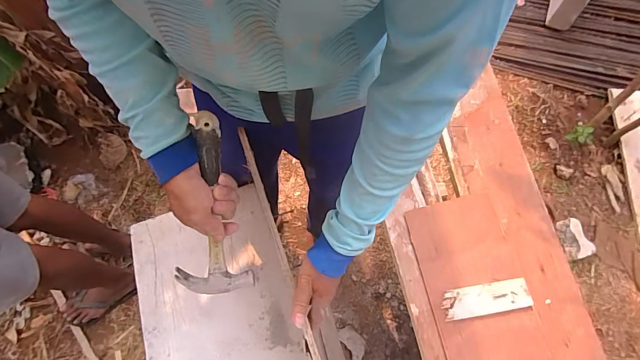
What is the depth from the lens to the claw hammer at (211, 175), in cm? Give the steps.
Opposite edges: (190, 114), (231, 291)
Real size across the view ~ 24.9 cm
Size in the image = sqrt((231 - 190)**2 + (291 - 114)**2) = 182 px
Focal length ~ 350 px
Distance from the camera = focal length * real size / size in the image = 350 * 24.9 / 182 = 47.9 cm
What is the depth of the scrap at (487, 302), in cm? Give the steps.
Opposite edges: (440, 307), (529, 291)
Real size across the view ~ 19.3 cm
Size in the image = sqrt((529 - 440)**2 + (307 - 291)**2) = 90 px
Distance from the camera = focal length * real size / size in the image = 350 * 19.3 / 90 = 75.1 cm
